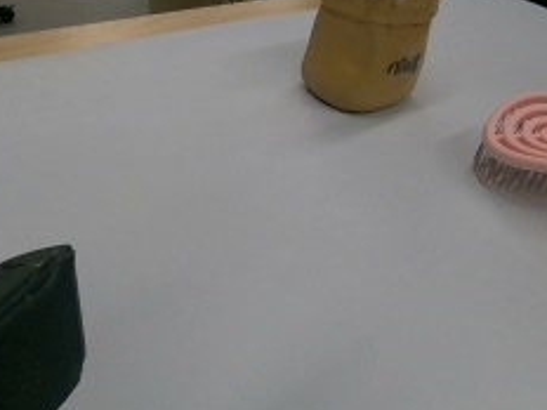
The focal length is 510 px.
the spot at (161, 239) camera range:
23.3 centimeters
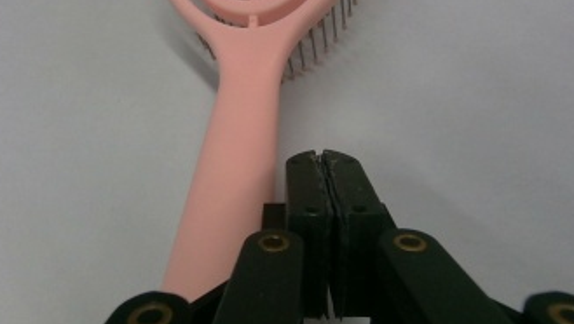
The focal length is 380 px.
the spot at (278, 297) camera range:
5.5 centimeters
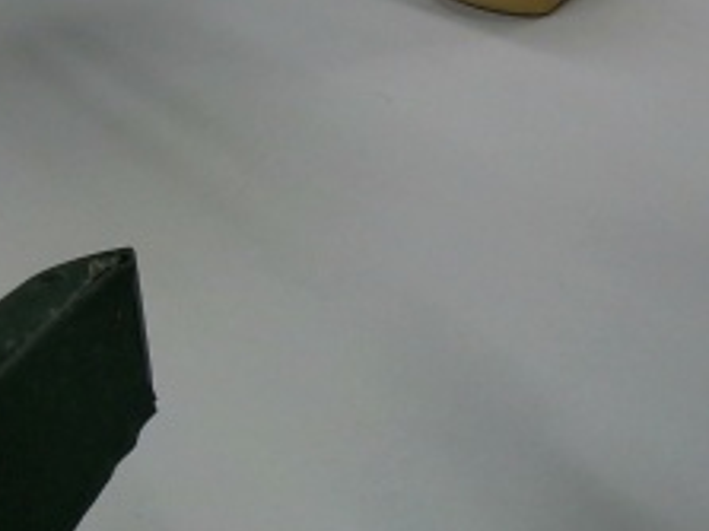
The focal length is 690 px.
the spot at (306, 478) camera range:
16.6 centimeters
